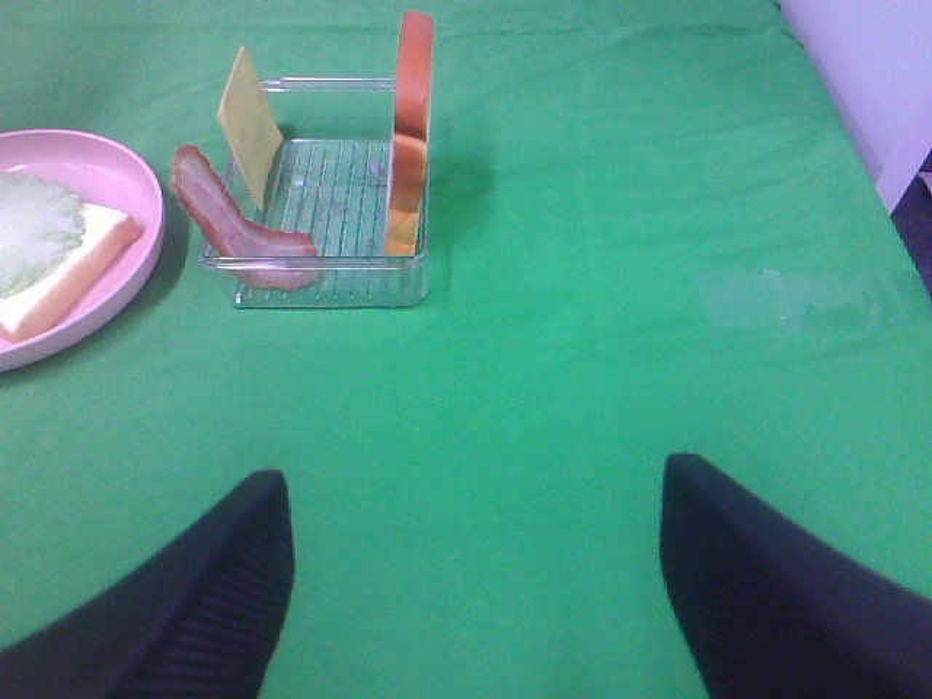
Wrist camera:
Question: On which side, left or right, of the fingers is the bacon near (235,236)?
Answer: left

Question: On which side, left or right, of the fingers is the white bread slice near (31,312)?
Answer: left

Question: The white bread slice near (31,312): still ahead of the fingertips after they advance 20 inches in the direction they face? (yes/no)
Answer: no

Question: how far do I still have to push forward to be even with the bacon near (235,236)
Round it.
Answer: around 34 centimeters

